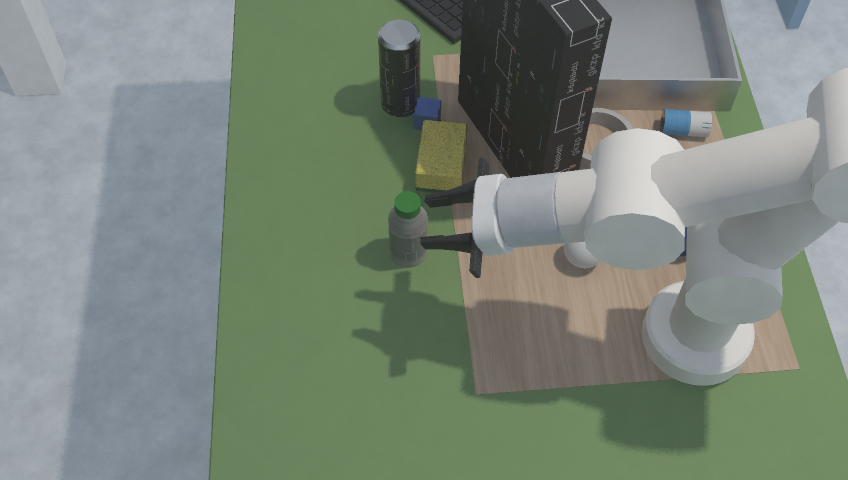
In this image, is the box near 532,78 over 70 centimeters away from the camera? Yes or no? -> yes
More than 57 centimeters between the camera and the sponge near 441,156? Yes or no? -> yes
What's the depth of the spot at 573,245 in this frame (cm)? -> Depth: 117.7 centimeters.
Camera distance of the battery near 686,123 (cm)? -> 129.9 centimeters.
